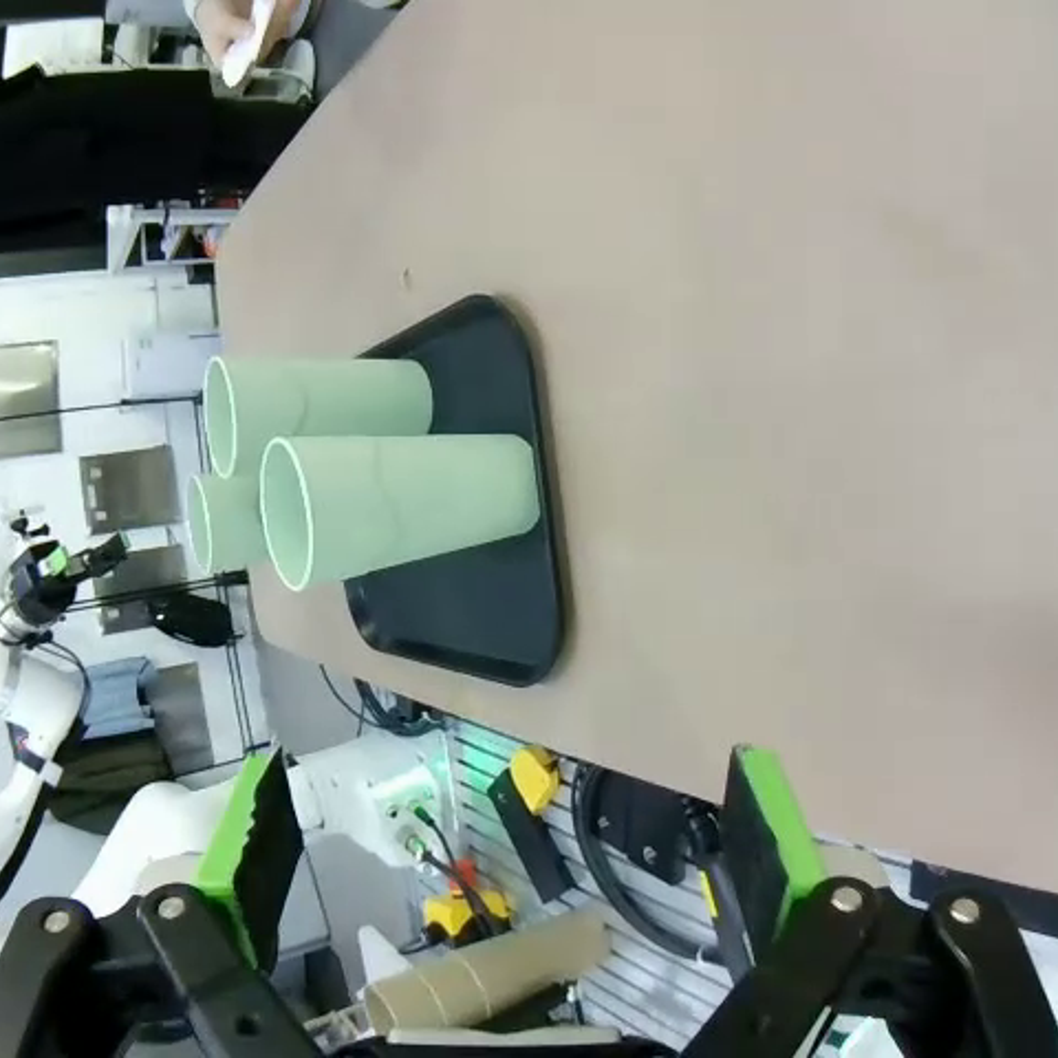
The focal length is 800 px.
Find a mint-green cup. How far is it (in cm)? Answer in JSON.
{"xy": [353, 505], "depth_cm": 41.6}
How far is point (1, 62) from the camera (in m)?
3.240
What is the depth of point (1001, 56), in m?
0.214
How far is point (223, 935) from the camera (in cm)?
9.2
